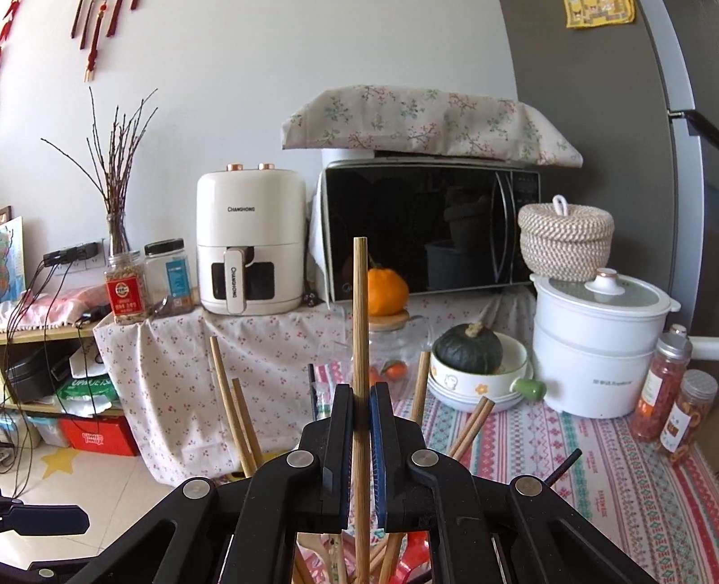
Identify the one closer to the camera: point (335, 60) or the single wooden chopstick seen at (361, 341).
=> single wooden chopstick seen at (361, 341)
Tell me how far into the scene point (185, 120) sits, measured from the camera. Use centimetres.
=> 71.5
Give me the range from the camera to point (138, 143). Use centimetres.
=> 68.9
Point (101, 345) is how far from the camera in centimetres?
=> 56.3
In this photo, does point (277, 369) lie less than 100 cm from the point the shot was taken from?
=> yes
How far off is point (330, 292) from whoever took this picture in centimetres?
=> 60.9
how far point (335, 60) from point (277, 369)
Use centimetres.
=> 84.0
What depth does the camera see point (443, 316) at in centimetres?
=> 69.0
